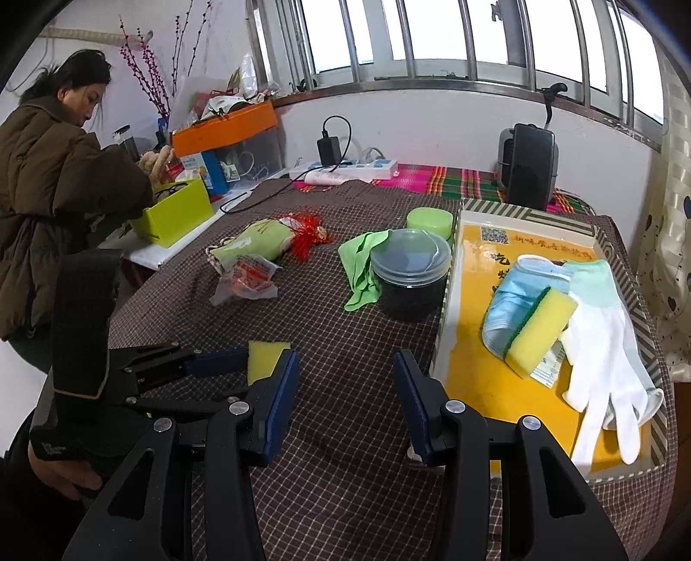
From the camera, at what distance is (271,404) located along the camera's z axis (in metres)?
0.080

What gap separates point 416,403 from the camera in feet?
0.269

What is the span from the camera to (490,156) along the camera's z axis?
489 millimetres

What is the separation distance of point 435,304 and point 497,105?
1.691 feet

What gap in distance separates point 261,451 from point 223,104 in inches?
27.56

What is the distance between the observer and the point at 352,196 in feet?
1.435

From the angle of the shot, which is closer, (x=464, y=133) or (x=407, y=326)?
(x=407, y=326)

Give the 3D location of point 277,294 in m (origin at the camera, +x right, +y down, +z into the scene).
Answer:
(-0.074, 0.005, 0.292)

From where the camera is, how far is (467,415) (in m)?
0.071

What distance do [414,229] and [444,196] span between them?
0.252 meters

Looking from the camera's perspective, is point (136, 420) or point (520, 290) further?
point (520, 290)

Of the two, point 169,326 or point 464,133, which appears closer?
point 169,326

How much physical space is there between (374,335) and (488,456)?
0.182 metres

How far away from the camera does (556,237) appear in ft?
0.916

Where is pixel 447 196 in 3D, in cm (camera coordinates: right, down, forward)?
(18.7, -16.7, 43.3)

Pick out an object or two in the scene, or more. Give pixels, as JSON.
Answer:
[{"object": "white glove", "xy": [604, 345]}]

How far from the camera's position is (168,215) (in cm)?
45.1

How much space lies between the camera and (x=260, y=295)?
0.270 m
